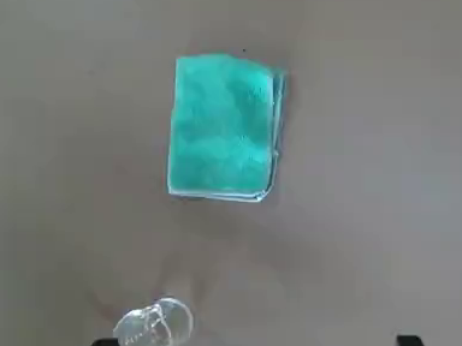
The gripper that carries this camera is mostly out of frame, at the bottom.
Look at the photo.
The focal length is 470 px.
Query: Need to align with the green cloth at (224, 127): what's my horizontal and vertical correction, in cm? A rough figure will do. Number only. Positive means left and down.
Result: 6, -7
Query: What's the depth to the green cloth at (224, 127), in cm? A rough figure will do. Number only.
Result: 49
